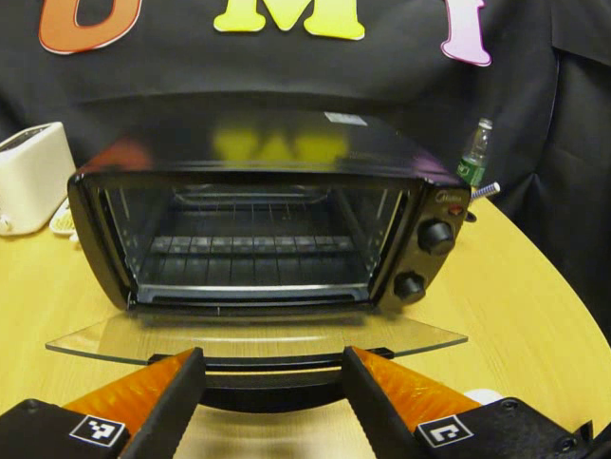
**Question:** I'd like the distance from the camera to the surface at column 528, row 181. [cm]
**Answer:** Somewhere near 78.7 centimetres.

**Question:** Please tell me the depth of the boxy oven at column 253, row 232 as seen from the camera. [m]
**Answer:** The depth is 0.355 metres.

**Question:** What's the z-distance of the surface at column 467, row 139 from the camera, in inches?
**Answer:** Somewhere near 28.9 inches.

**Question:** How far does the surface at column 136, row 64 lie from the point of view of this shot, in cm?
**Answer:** It's 48.1 centimetres away.

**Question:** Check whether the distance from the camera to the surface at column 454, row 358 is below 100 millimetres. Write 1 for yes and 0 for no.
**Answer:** 0

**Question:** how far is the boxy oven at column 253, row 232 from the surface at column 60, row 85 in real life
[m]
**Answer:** Somewhere around 0.614 metres.

